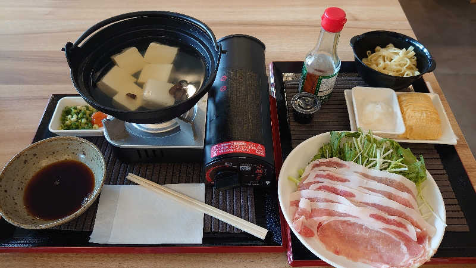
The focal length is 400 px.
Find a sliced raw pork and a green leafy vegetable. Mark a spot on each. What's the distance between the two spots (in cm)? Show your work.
Sliced raw pork: pixel (363, 202), depth ≈ 51.0 cm
Green leafy vegetable: pixel (374, 154), depth ≈ 55.8 cm
Gap in the image plane ≈ 6.6 cm
Depth gap = 55.8 - 51.0 = 4.8 cm
Straight-line distance = sqrt(gap in the image plane^2 + depth gap^2) = sqrt(6.6^2 + 4.8^2) = 8.2 cm
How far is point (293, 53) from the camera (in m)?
0.78
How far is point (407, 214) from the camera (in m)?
0.50
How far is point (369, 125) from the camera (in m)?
0.61
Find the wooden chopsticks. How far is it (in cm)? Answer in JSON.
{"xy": [201, 206], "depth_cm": 53.8}
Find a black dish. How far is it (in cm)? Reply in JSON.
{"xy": [140, 37], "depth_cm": 56.1}
